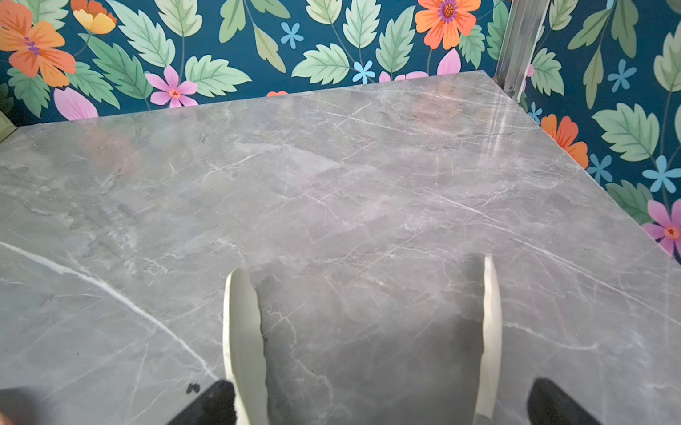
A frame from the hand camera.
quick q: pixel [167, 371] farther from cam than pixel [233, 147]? no
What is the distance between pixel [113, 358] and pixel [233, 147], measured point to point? 8.3 inches
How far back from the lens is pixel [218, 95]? 17.5 inches
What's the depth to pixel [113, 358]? 7.9 inches
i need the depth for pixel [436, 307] 7.4 inches
